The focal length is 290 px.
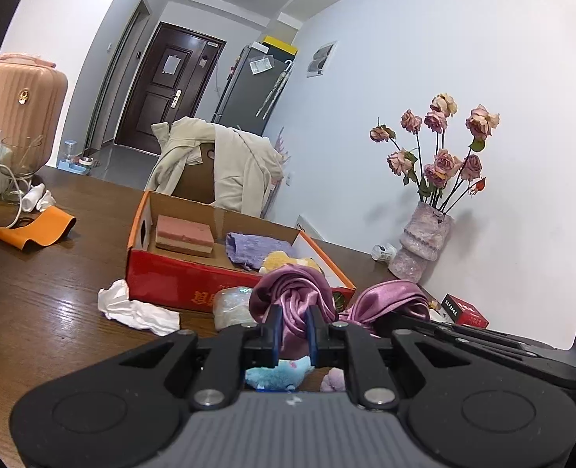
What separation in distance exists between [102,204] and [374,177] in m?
1.046

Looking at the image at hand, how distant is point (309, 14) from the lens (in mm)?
2717

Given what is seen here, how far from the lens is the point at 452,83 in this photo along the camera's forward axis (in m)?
0.877

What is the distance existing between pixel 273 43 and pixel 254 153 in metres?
2.320

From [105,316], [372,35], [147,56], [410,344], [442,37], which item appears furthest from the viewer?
[147,56]

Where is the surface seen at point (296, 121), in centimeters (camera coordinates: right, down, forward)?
(6.6, -89.1, 220.2)

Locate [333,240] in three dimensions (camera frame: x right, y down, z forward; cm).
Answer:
(21.4, 3.2, 137.7)

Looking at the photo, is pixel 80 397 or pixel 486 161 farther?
pixel 486 161

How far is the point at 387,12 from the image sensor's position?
1.360 meters

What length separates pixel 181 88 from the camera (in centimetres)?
392.5

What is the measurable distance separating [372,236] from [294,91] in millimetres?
1917

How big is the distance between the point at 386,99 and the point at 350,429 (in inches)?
57.16

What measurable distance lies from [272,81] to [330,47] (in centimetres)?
95.4

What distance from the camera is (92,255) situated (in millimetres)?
342

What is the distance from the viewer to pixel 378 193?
3.834ft

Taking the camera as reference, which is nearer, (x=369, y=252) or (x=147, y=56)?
(x=369, y=252)

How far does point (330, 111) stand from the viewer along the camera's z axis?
1747 mm

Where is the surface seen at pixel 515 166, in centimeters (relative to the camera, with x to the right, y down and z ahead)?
(63.6, -19.5, 62.0)

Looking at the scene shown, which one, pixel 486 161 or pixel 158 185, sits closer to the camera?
pixel 486 161

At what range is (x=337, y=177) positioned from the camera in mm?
1483

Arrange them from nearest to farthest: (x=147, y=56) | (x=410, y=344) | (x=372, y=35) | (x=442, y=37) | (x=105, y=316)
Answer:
(x=410, y=344) → (x=105, y=316) → (x=442, y=37) → (x=372, y=35) → (x=147, y=56)

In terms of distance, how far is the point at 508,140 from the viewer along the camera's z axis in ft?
2.126

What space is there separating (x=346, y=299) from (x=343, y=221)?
950 millimetres
